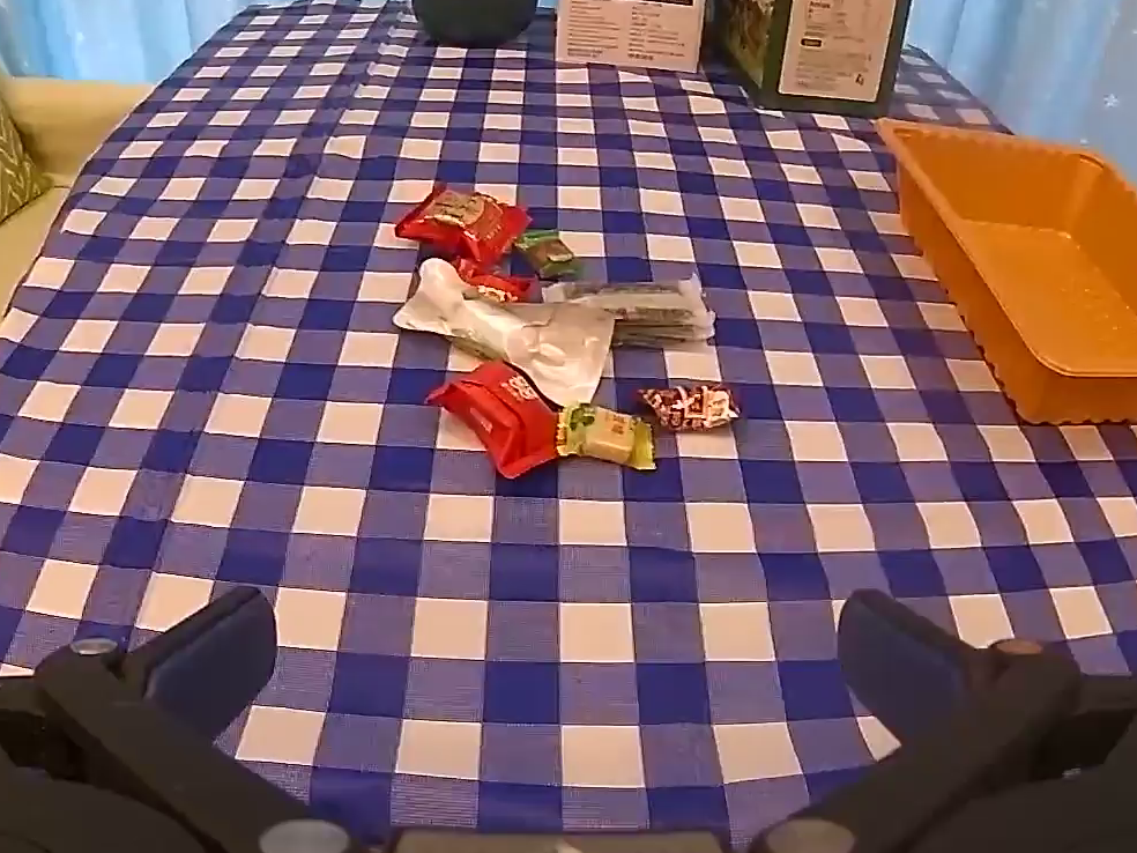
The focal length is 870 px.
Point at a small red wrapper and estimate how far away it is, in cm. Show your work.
Location: (495, 398)
Edges: (462, 375), (548, 461)
Size in pixels = sqrt((548 - 462)^2 + (461 - 375)^2) = 122 px
Real size ≈ 5.5 cm
Distance from the camera = focal length * real size / size in pixels = 870 * 5.5 / 122 = 39.2 cm
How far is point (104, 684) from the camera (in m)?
0.080
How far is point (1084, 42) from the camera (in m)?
0.870
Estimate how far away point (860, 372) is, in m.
0.451
